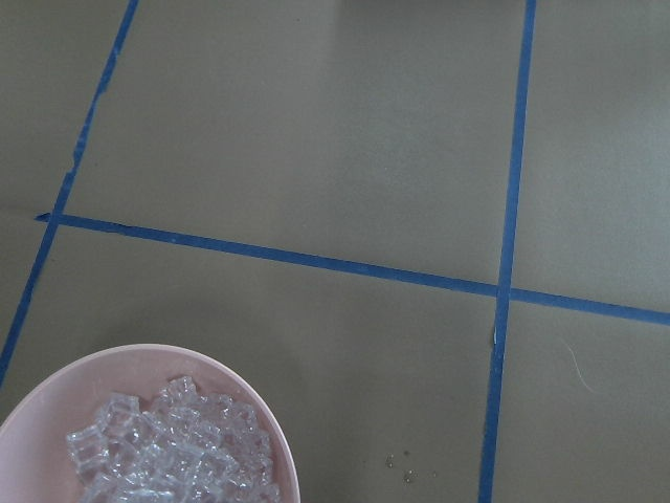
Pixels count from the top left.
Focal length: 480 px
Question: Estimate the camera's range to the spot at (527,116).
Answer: 454 mm.

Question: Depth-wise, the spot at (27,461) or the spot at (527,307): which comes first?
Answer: The spot at (27,461).

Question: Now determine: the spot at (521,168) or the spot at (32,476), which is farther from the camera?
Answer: The spot at (521,168).

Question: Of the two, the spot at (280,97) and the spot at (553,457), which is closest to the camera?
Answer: The spot at (553,457).

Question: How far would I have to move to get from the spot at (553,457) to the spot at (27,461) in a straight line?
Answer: 380 mm.

